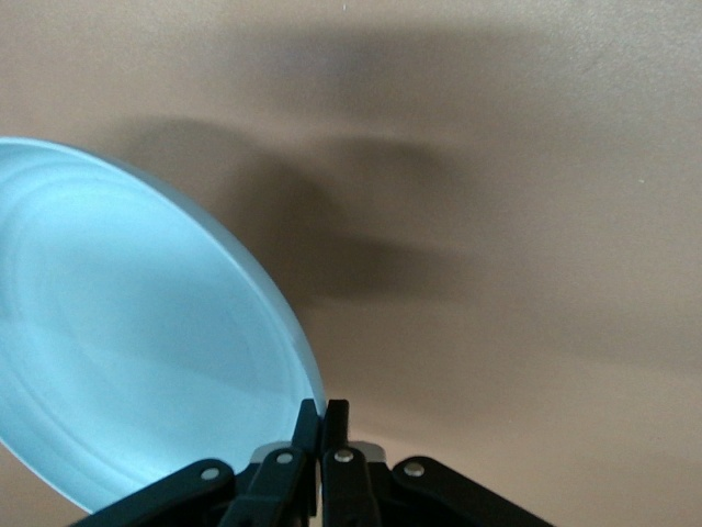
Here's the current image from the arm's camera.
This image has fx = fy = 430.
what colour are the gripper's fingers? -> black, with silver screws
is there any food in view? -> no, there isn't any
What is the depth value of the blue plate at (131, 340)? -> approximately 7.5 inches
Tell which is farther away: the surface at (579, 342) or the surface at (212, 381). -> the surface at (579, 342)
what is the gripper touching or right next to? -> the gripper's closed fingers are right next to the edge of a round plate.
